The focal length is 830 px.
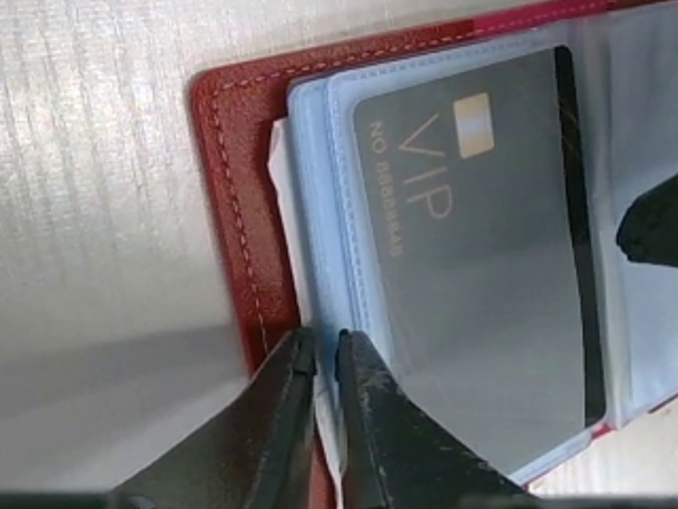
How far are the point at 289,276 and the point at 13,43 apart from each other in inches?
2.33

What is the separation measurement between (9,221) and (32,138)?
0.042 feet

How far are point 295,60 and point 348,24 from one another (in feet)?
0.044

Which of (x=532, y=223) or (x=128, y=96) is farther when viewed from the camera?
(x=532, y=223)

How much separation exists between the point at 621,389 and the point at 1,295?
0.457ft

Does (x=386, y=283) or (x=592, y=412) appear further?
(x=592, y=412)

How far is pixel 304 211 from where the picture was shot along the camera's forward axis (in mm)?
146

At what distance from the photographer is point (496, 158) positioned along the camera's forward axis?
165mm

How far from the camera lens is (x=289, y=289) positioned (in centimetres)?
14.9

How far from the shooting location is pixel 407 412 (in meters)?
0.104

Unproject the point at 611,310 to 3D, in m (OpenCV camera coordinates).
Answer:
(0.062, 0.013, 0.189)

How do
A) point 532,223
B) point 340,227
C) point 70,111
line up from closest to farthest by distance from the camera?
1. point 70,111
2. point 340,227
3. point 532,223

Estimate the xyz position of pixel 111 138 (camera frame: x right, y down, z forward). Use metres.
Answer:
(-0.036, -0.018, 0.129)

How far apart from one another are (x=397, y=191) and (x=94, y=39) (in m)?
0.059

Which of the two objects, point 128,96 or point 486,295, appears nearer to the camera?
point 128,96

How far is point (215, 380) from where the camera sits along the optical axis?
0.145m

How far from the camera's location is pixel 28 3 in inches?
4.72

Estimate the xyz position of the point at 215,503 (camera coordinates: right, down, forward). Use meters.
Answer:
(-0.011, 0.022, 0.075)

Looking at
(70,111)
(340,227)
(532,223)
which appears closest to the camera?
(70,111)

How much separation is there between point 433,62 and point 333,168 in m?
0.029

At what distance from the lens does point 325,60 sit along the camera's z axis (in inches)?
5.78

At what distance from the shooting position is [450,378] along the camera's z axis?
16.5cm

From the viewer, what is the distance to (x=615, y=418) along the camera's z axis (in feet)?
0.641
